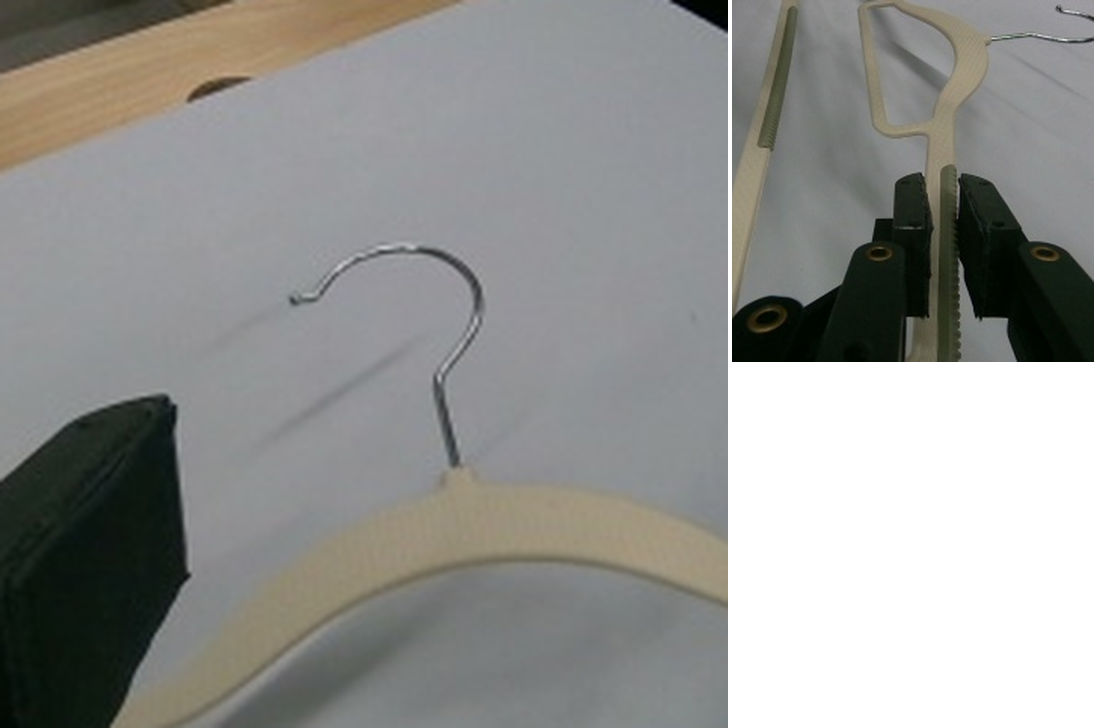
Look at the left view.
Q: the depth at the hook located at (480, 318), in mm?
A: 280 mm.
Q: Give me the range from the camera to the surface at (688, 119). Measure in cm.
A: 37.9 cm.
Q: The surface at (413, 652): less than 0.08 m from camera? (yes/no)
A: No.
